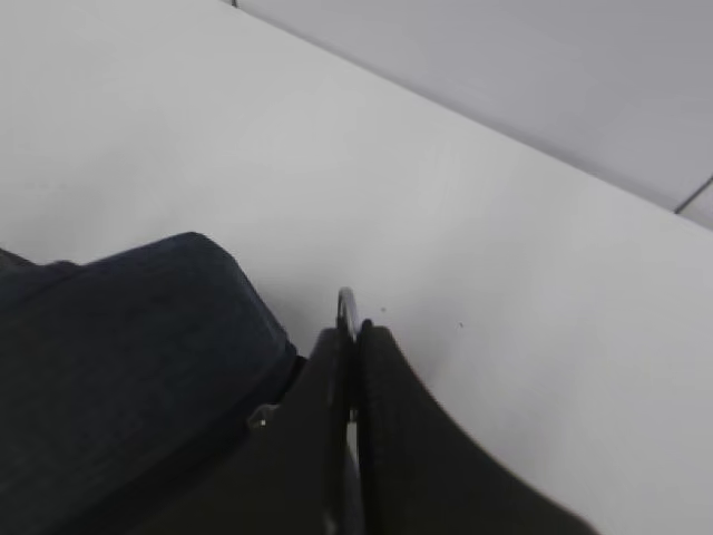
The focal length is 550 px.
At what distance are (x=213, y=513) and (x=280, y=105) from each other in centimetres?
38.1

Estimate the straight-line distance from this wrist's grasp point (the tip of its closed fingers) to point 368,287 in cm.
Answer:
22.4

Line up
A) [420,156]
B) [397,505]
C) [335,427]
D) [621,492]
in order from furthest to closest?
[420,156]
[621,492]
[335,427]
[397,505]

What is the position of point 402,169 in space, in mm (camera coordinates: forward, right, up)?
(392, 31, 56)

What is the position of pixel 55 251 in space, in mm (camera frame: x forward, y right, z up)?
(341, -188, -2)

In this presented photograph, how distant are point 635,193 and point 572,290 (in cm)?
11.6

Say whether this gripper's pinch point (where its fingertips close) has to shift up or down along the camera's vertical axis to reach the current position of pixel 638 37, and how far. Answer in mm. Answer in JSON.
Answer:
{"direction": "up", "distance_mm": 148}

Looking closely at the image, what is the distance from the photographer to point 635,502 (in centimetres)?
29.3

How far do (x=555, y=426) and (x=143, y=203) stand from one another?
28.9 cm

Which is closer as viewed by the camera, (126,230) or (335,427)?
(335,427)

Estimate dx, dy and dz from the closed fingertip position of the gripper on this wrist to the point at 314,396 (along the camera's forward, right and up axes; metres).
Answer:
(-0.032, -0.006, 0.001)

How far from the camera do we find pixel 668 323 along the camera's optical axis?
1.140ft

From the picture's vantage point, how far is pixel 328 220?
14.44 inches

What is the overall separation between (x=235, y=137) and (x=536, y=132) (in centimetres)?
22.5

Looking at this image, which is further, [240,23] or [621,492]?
[240,23]

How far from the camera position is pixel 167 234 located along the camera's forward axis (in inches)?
13.88

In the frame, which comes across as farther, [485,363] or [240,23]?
[240,23]

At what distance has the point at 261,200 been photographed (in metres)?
0.371

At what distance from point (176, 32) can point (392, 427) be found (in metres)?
0.441

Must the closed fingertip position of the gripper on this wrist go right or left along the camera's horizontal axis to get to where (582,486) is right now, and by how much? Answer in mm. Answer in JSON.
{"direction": "right", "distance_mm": 121}

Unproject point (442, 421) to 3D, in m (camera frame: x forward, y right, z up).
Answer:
(0.081, 0.012, -0.026)

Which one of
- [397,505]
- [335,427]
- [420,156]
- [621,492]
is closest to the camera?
[397,505]

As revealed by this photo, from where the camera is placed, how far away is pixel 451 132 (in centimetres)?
41.3

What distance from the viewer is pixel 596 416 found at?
1.033 feet

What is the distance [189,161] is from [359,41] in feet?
0.546

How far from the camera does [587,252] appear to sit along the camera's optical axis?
36.9 centimetres

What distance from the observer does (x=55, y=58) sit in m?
0.420
